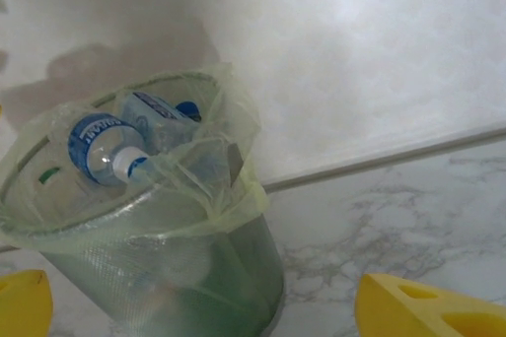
**Question:** What distance is the bottle located at x=101, y=144 from the robot's fingertips?
**Answer:** 27 centimetres

**Question:** What distance is the bin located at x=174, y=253 from the robot's fingertips?
**Answer:** 26 centimetres

